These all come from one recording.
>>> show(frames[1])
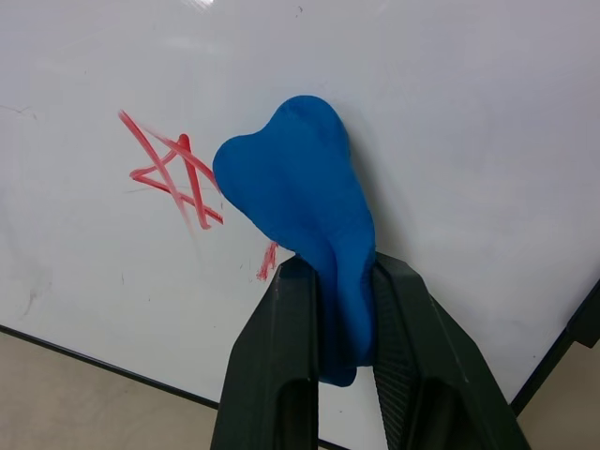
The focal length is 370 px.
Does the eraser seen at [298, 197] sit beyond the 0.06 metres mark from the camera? Yes
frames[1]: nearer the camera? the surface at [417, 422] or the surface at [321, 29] The surface at [417, 422]
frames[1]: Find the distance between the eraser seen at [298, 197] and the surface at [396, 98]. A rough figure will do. 0.04 metres
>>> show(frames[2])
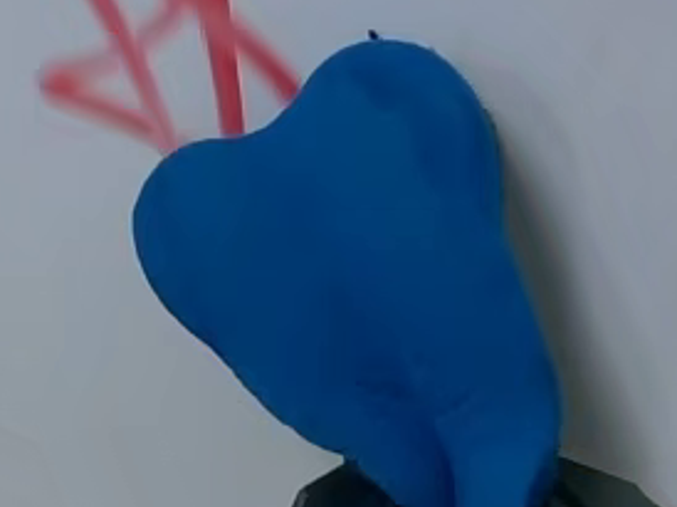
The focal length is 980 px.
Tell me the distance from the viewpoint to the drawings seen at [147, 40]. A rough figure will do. 0.12 metres
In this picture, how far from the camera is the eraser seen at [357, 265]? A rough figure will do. 0.10 metres
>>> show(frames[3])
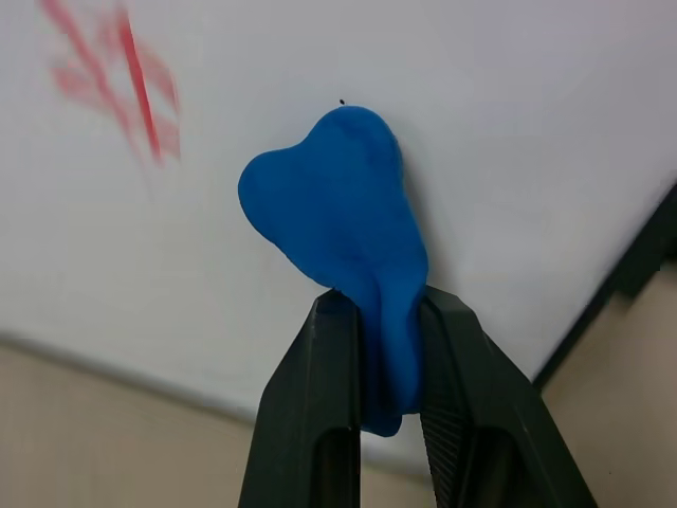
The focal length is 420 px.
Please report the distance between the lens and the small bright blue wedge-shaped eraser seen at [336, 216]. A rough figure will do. 0.09 metres
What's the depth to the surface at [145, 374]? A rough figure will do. 0.16 metres
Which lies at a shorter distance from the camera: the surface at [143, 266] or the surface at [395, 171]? The surface at [395, 171]
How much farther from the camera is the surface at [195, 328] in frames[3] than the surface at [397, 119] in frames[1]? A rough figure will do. 0.04 metres
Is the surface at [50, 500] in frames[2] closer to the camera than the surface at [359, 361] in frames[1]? No
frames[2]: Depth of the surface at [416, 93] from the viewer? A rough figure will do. 0.09 metres
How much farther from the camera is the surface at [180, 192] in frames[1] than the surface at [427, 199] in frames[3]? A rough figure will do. 0.02 metres
